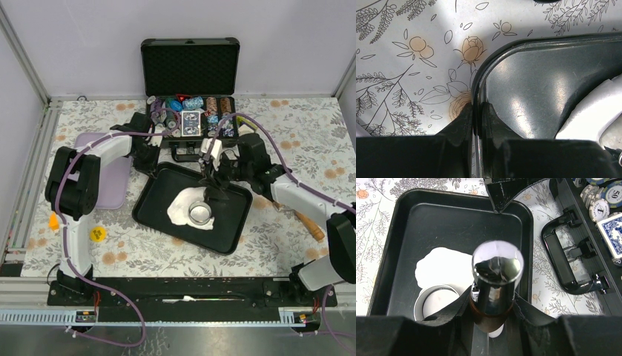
Do we move right or left to line up with the dough near x=604, y=104? -> right
How far past the fingertips, in the pointing direction, is the dough near x=604, y=104 in meters? -> 0.019 m
